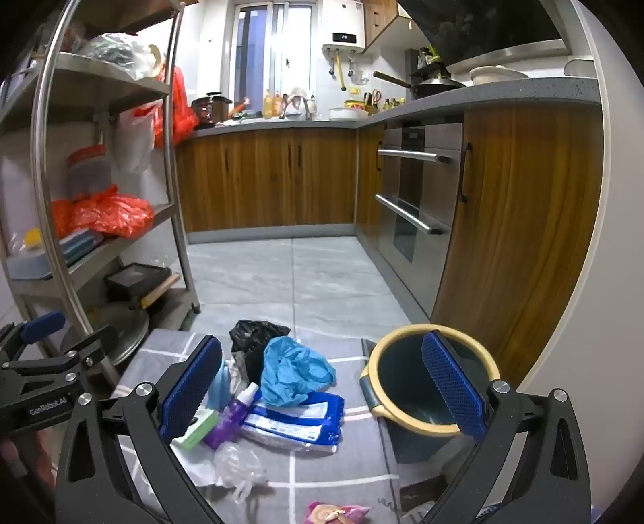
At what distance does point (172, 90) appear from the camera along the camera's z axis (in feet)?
1.835

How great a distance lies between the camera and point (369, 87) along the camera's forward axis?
1695 millimetres

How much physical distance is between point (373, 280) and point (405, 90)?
1.567 m

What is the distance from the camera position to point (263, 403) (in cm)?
33.4

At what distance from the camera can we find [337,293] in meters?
1.103

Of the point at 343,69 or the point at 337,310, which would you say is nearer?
the point at 337,310

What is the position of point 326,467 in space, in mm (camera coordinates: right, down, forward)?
(5, 280, 261)

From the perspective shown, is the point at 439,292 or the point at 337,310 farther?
the point at 337,310

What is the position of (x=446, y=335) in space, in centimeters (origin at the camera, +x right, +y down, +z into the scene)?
(26.6, 14.9, 47.2)

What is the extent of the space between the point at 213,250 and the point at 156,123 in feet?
2.973

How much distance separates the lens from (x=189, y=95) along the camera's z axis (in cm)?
132.9

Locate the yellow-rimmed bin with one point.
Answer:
(431, 383)

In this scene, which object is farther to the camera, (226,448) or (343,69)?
(343,69)

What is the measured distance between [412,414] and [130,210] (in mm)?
891

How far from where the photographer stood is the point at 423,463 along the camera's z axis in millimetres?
408

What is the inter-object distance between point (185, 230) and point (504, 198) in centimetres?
180.2

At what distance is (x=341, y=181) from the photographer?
1.559m

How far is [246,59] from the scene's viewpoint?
159.1cm
